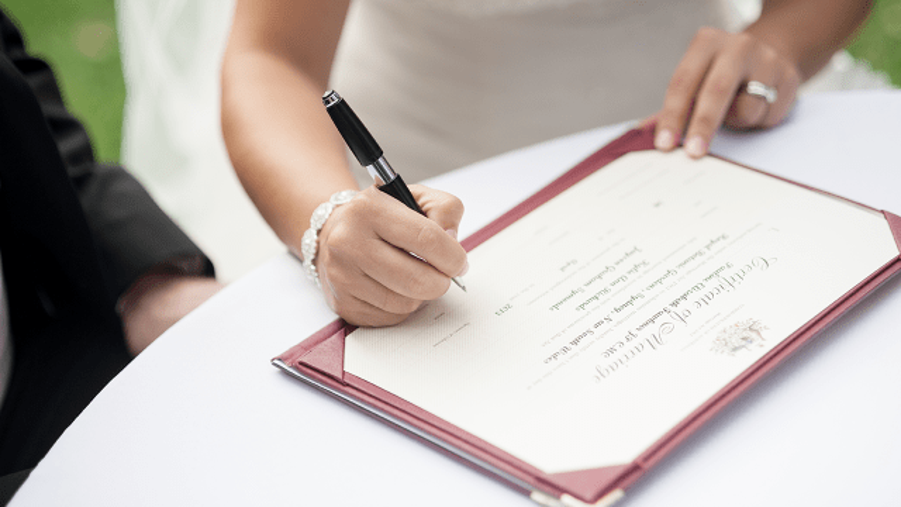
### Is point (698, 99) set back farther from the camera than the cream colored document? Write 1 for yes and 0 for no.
1

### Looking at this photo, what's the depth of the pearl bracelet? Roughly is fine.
~22 inches

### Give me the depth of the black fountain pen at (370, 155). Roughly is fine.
~20 inches

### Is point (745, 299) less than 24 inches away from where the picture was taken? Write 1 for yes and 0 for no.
1

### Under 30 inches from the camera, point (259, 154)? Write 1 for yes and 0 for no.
1

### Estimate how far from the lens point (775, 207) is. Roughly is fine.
~22 inches

